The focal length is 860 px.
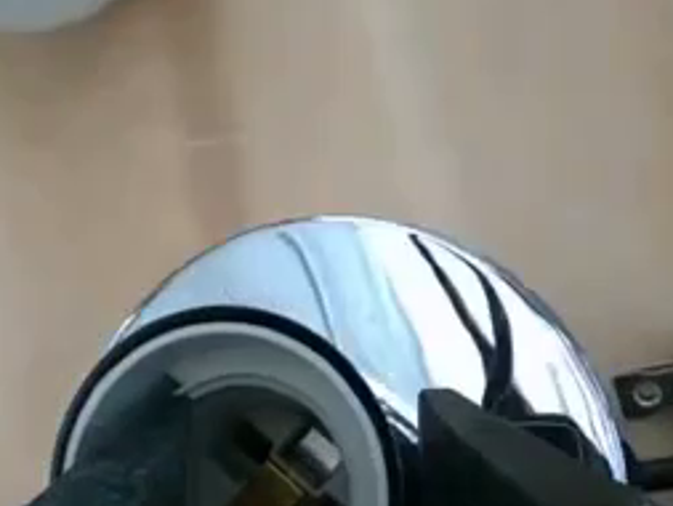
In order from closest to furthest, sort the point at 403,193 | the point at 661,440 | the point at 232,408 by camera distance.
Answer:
the point at 232,408 < the point at 661,440 < the point at 403,193

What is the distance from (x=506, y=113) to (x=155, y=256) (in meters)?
0.07

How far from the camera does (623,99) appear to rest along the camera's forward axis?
169mm

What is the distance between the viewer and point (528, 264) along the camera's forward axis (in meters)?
0.16

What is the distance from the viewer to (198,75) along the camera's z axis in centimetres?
18.2

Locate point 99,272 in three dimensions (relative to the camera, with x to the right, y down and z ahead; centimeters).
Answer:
(-5.0, 0.4, 17.5)

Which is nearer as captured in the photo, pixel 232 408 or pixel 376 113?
pixel 232 408

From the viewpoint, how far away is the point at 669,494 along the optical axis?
142 millimetres

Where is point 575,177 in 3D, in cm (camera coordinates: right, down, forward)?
(4.3, -1.4, 16.6)

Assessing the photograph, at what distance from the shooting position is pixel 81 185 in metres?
0.18

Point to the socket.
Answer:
(277, 462)

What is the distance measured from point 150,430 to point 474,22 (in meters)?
0.12

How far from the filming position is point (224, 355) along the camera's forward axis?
103mm

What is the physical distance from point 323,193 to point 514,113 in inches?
1.54

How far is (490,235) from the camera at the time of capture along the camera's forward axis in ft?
0.54

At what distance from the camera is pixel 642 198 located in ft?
0.54

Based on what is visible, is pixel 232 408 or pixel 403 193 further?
pixel 403 193

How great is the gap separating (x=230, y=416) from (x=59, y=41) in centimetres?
11.9
